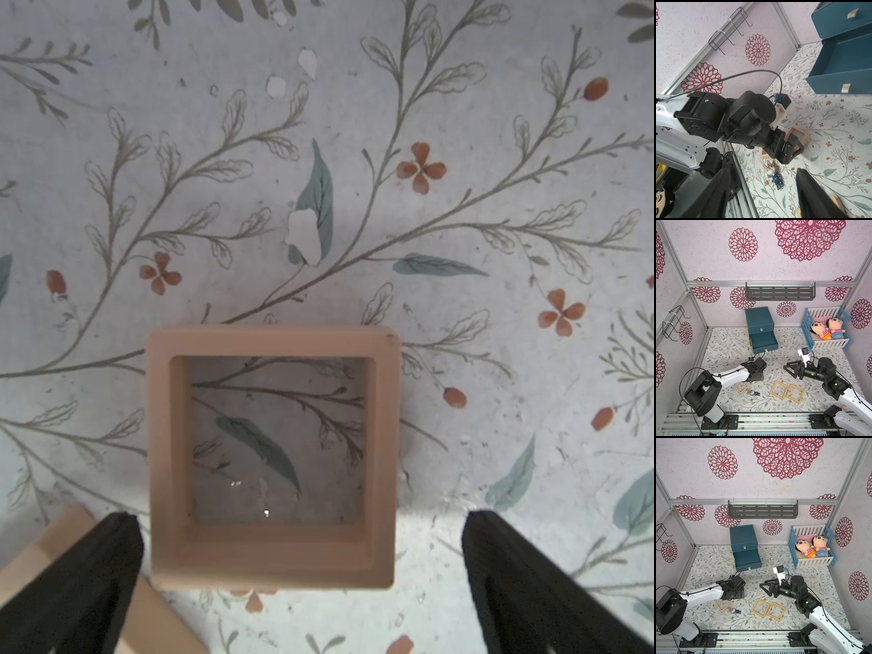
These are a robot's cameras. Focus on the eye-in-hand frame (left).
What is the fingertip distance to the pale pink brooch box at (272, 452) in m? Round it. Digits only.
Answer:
0.03
